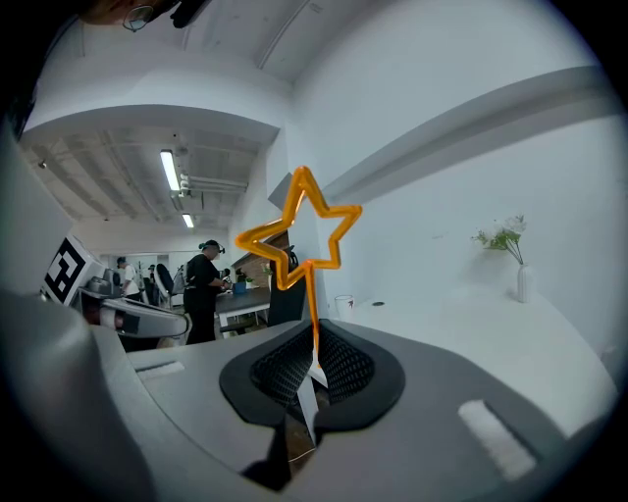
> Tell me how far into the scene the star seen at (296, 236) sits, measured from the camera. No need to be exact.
about 1.11 metres
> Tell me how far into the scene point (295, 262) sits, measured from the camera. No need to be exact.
about 0.99 metres
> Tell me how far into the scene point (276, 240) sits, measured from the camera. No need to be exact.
about 1.86 metres
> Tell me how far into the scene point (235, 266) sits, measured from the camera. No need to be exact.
about 4.29 metres
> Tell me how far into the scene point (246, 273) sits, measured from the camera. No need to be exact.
about 3.32 metres
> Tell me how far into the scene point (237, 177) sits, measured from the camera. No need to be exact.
about 2.79 metres
